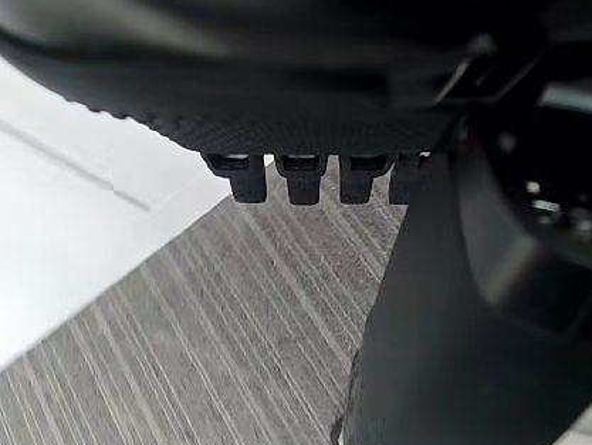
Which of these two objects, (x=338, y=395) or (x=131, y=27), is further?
(x=338, y=395)

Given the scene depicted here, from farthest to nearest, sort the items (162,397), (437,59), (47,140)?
(162,397)
(47,140)
(437,59)

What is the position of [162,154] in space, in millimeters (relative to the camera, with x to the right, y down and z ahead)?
(-184, -92, 618)

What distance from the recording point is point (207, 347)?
0.654 metres

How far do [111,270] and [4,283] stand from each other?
0.488 feet

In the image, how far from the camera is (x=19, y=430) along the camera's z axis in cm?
70.0

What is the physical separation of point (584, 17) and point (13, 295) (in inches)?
31.05

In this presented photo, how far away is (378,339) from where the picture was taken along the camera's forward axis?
8.1 cm

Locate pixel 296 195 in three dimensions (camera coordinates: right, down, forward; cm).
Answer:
(0.0, -0.9, 14.5)

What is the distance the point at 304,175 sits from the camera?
5.07 inches

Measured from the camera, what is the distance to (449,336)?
6.3 centimetres

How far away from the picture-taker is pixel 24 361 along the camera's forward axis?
2.423ft

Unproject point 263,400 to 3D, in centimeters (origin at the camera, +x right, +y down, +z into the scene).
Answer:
(-4.9, 26.3, 60.4)

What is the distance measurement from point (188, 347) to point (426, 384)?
646mm

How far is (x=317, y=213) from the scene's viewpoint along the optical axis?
2.202 feet

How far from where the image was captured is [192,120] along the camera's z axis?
2.75 inches

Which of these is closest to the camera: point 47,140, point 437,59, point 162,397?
point 437,59

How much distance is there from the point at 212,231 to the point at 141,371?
0.255 meters

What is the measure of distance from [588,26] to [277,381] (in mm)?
616

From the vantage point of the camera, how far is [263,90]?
5.8 centimetres

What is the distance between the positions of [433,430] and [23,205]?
0.630m

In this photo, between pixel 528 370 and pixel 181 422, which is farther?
pixel 181 422
